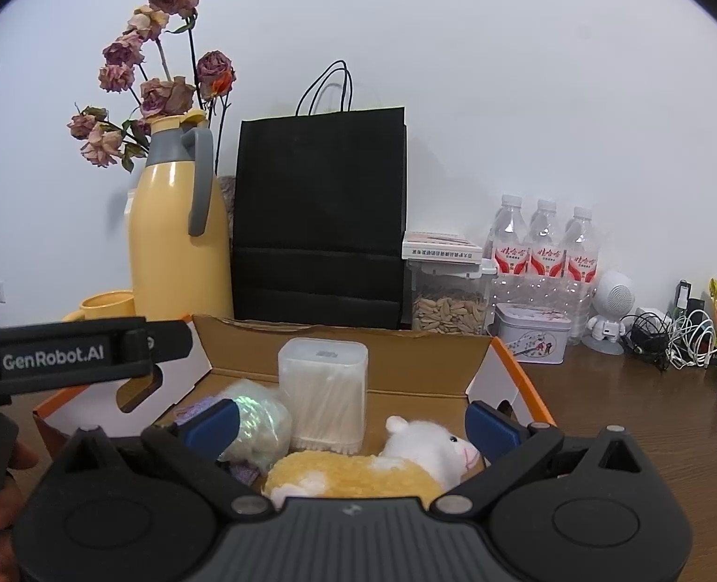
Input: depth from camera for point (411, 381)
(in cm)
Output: ~33.9 cm
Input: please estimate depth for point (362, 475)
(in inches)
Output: ~6.2 in
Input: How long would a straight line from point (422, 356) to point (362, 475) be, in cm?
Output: ~18.7 cm
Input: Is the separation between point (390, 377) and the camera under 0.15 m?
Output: no
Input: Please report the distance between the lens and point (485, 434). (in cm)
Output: ~11.1 cm
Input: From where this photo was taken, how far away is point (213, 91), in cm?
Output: ~33.9 cm
